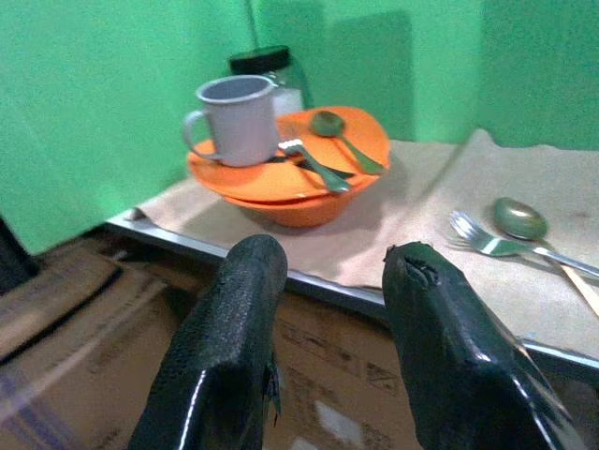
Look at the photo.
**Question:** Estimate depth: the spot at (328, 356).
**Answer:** around 59.1 cm

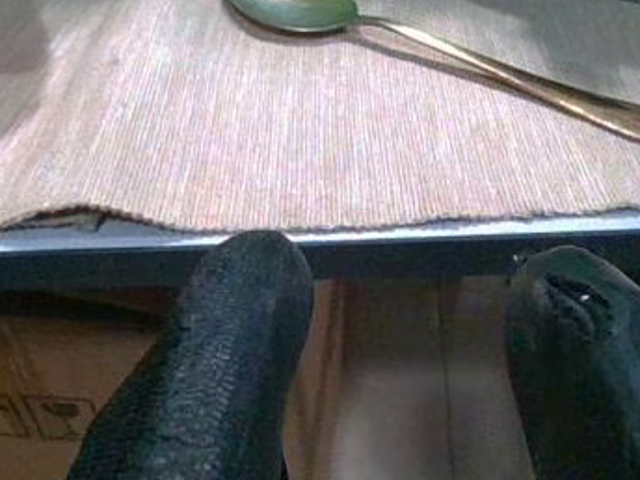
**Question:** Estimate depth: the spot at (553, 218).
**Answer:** around 21.1 cm

